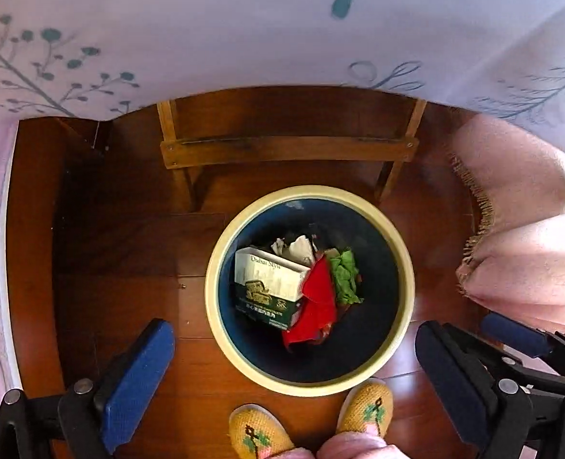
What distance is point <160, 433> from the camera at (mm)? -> Roughly 507 mm.
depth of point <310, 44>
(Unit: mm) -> Roughly 92 mm.
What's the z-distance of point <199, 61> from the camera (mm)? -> Roughly 96 mm.
